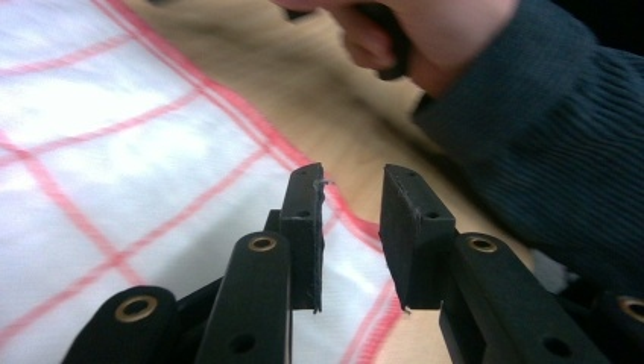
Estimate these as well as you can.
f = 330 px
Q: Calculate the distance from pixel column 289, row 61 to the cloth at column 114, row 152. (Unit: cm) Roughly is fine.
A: 13cm.
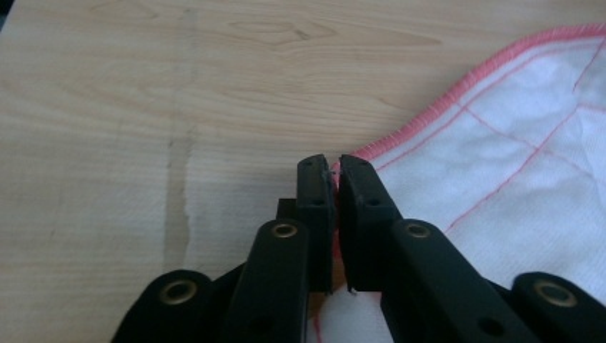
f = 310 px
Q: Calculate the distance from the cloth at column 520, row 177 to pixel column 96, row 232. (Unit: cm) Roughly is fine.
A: 19cm.
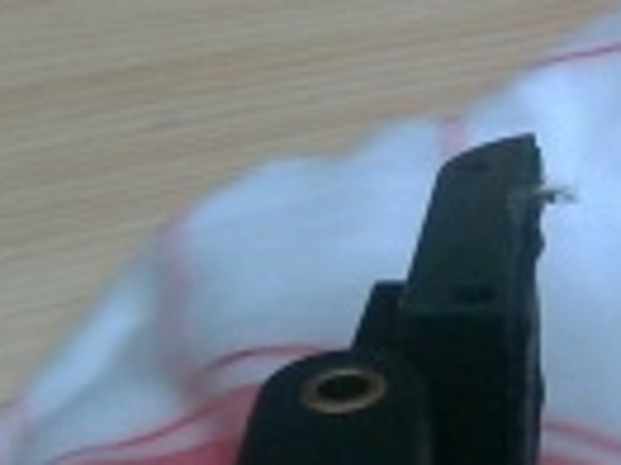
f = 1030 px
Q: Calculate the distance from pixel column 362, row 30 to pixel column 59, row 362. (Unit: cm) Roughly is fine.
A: 9cm.
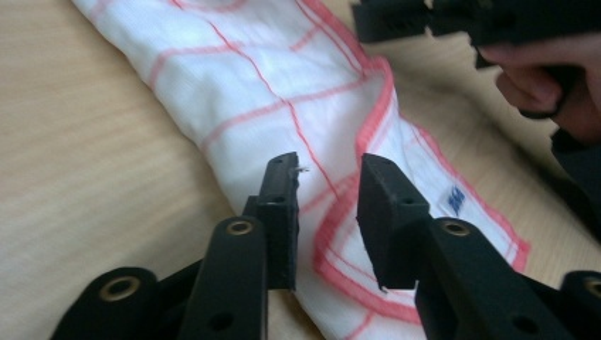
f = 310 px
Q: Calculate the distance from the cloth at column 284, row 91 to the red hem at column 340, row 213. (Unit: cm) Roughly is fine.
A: 7cm.
